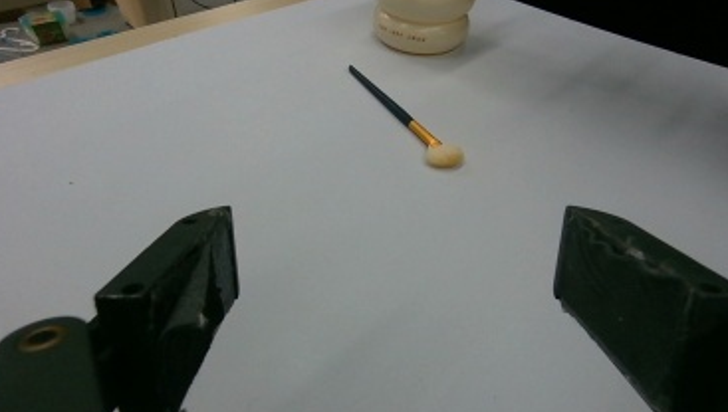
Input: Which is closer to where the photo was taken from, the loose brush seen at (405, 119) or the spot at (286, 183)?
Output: spot at (286, 183)
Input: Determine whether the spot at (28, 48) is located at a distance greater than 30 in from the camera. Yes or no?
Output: Yes.
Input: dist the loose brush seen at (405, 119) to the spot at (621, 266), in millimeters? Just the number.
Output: 285
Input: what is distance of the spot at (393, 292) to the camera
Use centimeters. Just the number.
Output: 24.0
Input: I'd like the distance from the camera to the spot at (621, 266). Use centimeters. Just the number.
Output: 7.9
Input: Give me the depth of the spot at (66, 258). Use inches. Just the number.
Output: 9.6
